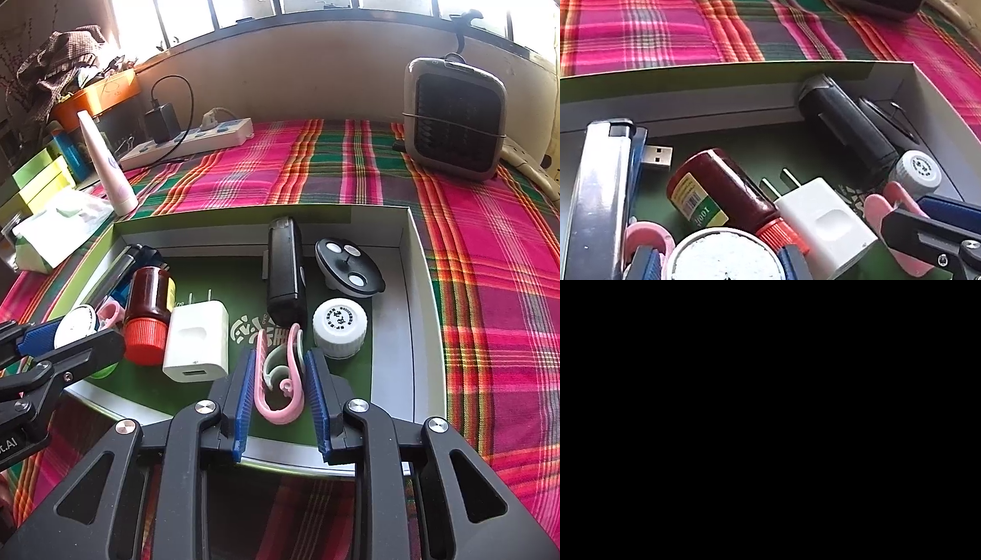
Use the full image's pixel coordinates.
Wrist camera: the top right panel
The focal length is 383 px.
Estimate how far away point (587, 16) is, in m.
0.266
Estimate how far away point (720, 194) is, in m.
0.143
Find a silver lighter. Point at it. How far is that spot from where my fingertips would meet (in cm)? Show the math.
Where the fingertips would meet: pixel (714, 256), depth ≈ 13.1 cm
Silver lighter: pixel (597, 203), depth ≈ 13.4 cm
Ahead = object depth - fingertip depth = 13.4 - 13.1 = 0.3 cm
Right of the fingertips ≈ -4.3 cm
Down from the fingertips ≈ -1.8 cm
Straight-line distance = sqrt(ahead^2 + right^2 + down^2) = sqrt(0.3^2 + (-4.3)^2 + (-1.8)^2) = 4.7 cm
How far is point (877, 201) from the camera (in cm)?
17.2
